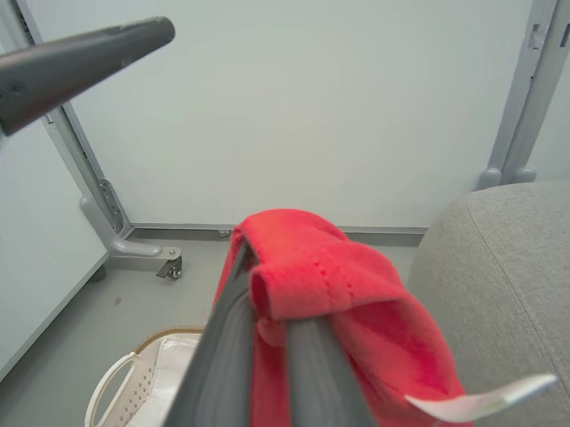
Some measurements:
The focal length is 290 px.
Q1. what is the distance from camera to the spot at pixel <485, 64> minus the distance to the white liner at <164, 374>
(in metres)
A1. 0.071

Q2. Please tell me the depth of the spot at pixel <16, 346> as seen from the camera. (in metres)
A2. 0.511

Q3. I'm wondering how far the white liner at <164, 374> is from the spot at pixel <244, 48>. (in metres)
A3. 0.612

